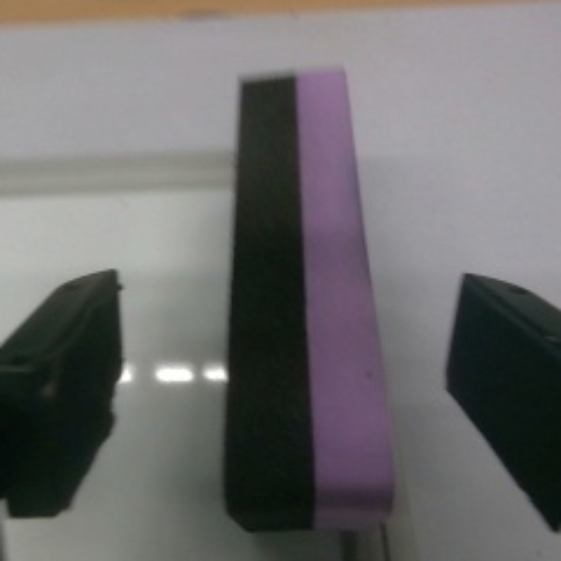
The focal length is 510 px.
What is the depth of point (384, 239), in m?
0.175
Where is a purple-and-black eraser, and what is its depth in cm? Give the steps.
Pixel: (307, 316)
Edge pixels: (229, 303), (371, 299)
Apparent span = sqrt((371 - 229)**2 + (303 - 299)**2) = 142 px
Physical span ~ 2.8 cm
Depth = focal length * physical span / apparent span = 510 * 2.8 / 142 = 10.1 cm
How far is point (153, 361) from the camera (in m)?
0.149
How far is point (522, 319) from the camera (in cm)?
7.8
